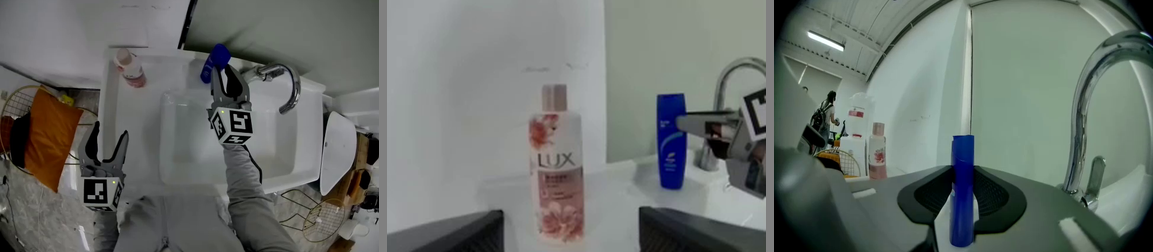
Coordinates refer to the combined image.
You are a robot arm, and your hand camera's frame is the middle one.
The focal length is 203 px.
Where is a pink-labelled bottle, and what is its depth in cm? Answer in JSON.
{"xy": [556, 166], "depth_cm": 24.1}
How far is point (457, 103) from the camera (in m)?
0.316
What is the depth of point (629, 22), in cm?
55.0
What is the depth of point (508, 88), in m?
0.337
